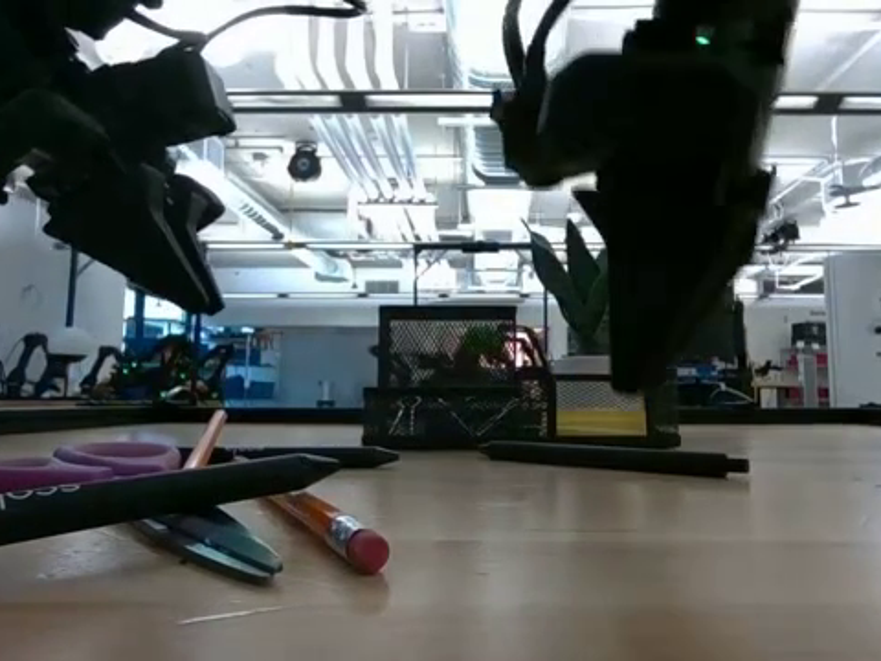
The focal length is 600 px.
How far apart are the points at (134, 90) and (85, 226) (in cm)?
7.8
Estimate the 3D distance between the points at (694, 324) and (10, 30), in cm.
37.8
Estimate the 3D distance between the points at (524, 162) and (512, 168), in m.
0.006
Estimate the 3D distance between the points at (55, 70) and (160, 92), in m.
0.054
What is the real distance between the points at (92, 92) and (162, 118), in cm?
3.3
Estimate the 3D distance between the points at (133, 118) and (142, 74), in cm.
2.4
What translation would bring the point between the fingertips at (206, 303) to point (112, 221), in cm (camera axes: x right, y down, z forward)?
-3.8, -4.3, -2.5
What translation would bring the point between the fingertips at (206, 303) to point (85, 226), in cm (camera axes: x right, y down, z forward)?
-4.6, -3.8, -3.4
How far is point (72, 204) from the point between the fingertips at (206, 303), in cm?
7.9
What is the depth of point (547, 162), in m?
0.273
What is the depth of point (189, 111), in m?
0.336
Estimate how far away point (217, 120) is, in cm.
35.5
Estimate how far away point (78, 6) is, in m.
0.316
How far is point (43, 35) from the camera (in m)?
0.323
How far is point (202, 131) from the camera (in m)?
0.363
